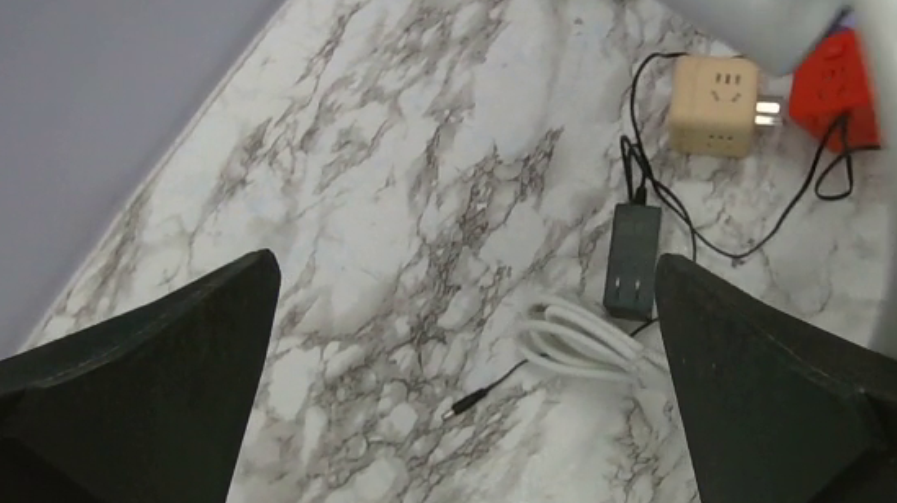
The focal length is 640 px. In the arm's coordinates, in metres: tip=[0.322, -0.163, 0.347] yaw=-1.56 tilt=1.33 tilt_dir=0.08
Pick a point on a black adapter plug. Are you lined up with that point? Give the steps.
Black adapter plug: pixel (636, 222)
Where the gripper would land if lowered straight down: (613, 416)
Offset right in the picture ≈ 0.029 m
Offset up in the picture ≈ 0.121 m
Picture right, in the arm's axes = (cos(yaw), sin(yaw)) = (cos(-1.56), sin(-1.56)) = (0.011, -1.000)
Picture up, in the arm's axes = (-sin(yaw), cos(yaw)) = (1.000, 0.011)
Move = offset right × picture right + offset up × picture up = 0.029 × (0.011, -1.000) + 0.121 × (1.000, 0.011) = (0.121, -0.028) m
New position = tip + move = (0.322, -0.163) + (0.121, -0.028) = (0.443, -0.191) m
Length of the move = √(0.121² + (-0.028)²) = 0.124 m
Lined up (within 0.02 m)? 0.124 ≥ 0.02, so no
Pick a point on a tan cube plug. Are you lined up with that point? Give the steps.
Tan cube plug: pixel (714, 90)
Where the gripper would land if lowered straight down: (613, 416)
Offset right in the picture ≈ 0.092 m
Offset up in the picture ≈ 0.205 m
Picture right, in the arm's axes = (cos(yaw), sin(yaw)) = (cos(-1.56), sin(-1.56)) = (0.011, -1.000)
Picture up, in the arm's axes = (-sin(yaw), cos(yaw)) = (1.000, 0.011)
Move = offset right × picture right + offset up × picture up = 0.092 × (0.011, -1.000) + 0.205 × (1.000, 0.011) = (0.206, -0.090) m
New position = tip + move = (0.322, -0.163) + (0.206, -0.090) = (0.528, -0.253) m
Length of the move = √(0.206² + (-0.090)²) = 0.225 m
Lined up (within 0.02 m)? 0.225 ≥ 0.02, so no
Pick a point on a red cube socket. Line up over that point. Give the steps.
Red cube socket: pixel (832, 84)
Where the gripper would land if lowered straight down: (613, 416)
Offset right in the picture ≈ 0.166 m
Offset up in the picture ≈ 0.196 m
Picture right, in the arm's axes = (cos(yaw), sin(yaw)) = (cos(-1.56), sin(-1.56)) = (0.011, -1.000)
Picture up, in the arm's axes = (-sin(yaw), cos(yaw)) = (1.000, 0.011)
Move = offset right × picture right + offset up × picture up = 0.166 × (0.011, -1.000) + 0.196 × (1.000, 0.011) = (0.198, -0.164) m
New position = tip + move = (0.322, -0.163) + (0.198, -0.164) = (0.520, -0.327) m
Length of the move = √(0.198² + (-0.164)²) = 0.257 m
Lined up before moving (within 0.02 m)? 0.257 ≥ 0.02, so no
